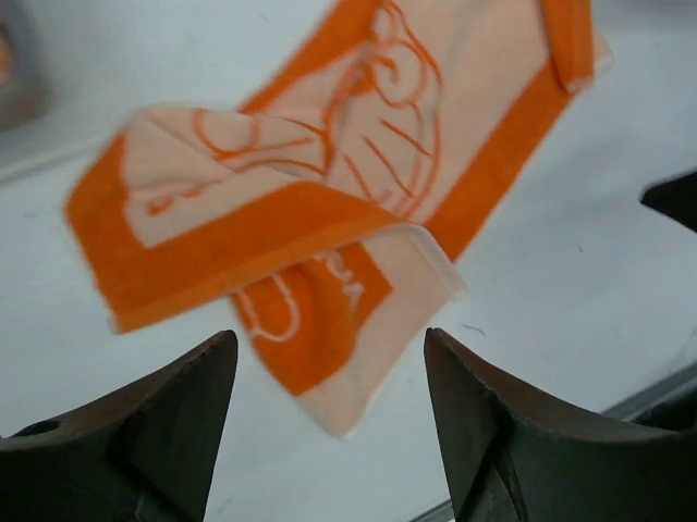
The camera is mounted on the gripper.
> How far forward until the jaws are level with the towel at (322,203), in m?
0.167 meters
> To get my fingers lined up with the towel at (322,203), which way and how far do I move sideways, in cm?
left: 1.5 centimeters
